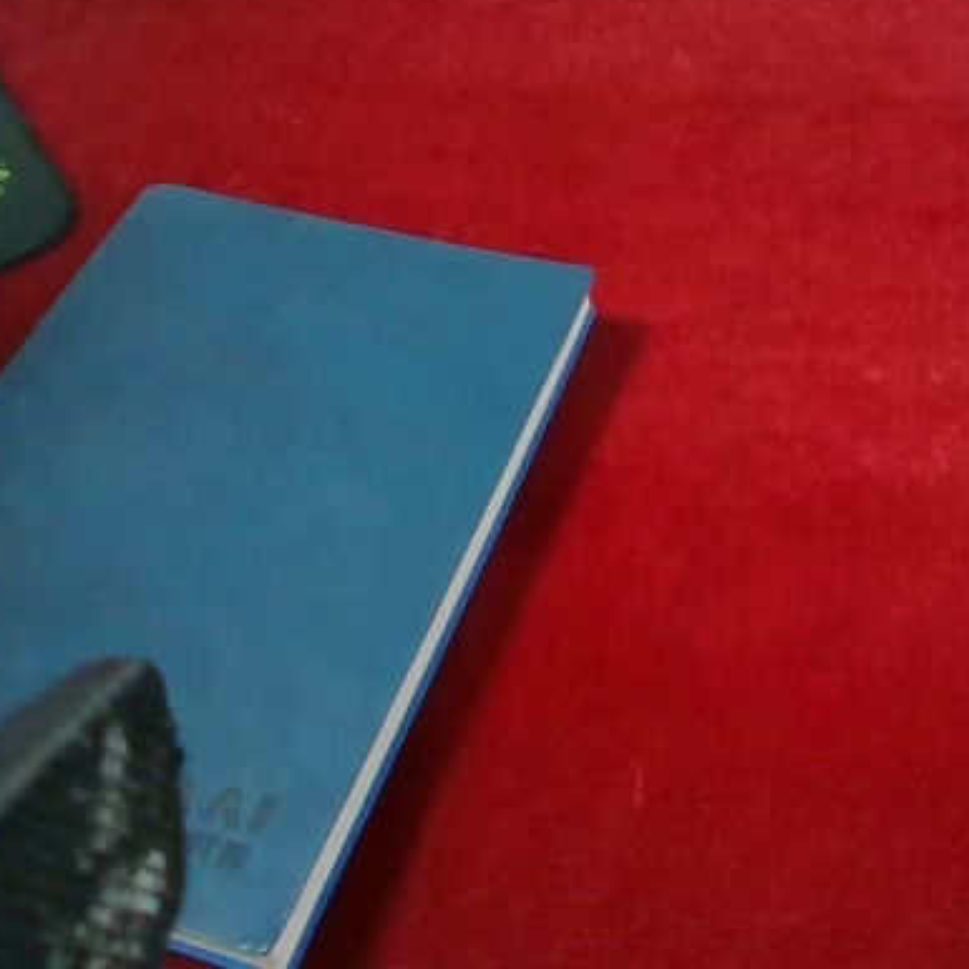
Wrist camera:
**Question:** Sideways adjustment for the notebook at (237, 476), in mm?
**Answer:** My estimate is 124 millimetres to the left.

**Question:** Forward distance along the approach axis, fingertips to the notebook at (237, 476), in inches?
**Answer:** About 11.1 inches.

